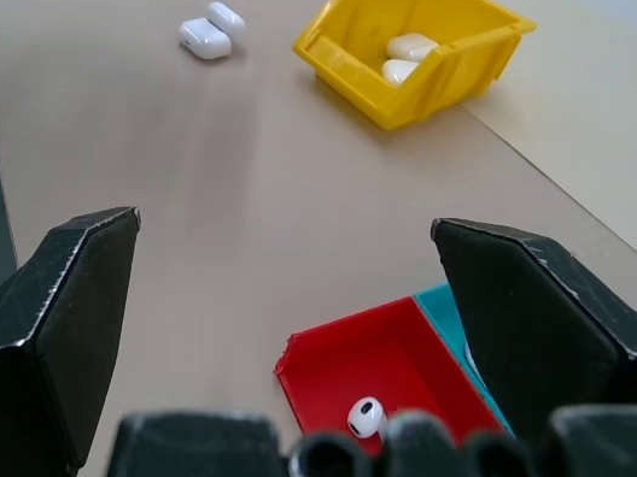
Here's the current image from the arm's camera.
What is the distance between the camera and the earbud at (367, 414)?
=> 8.5in
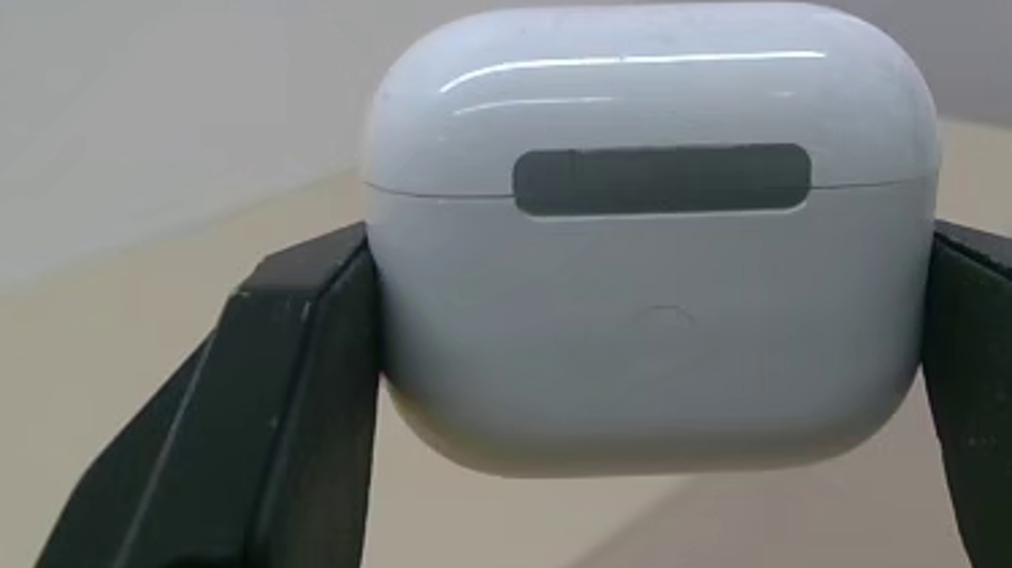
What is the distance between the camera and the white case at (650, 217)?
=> 3.4in
